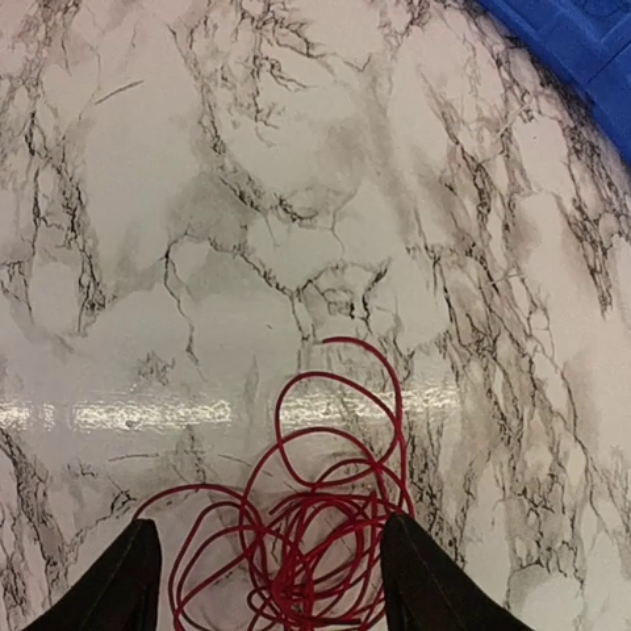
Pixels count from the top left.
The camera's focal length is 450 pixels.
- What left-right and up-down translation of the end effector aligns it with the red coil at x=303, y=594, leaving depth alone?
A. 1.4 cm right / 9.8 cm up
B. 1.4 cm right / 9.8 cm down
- B. 1.4 cm right / 9.8 cm down
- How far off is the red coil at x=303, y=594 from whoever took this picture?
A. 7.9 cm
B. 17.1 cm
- B. 17.1 cm
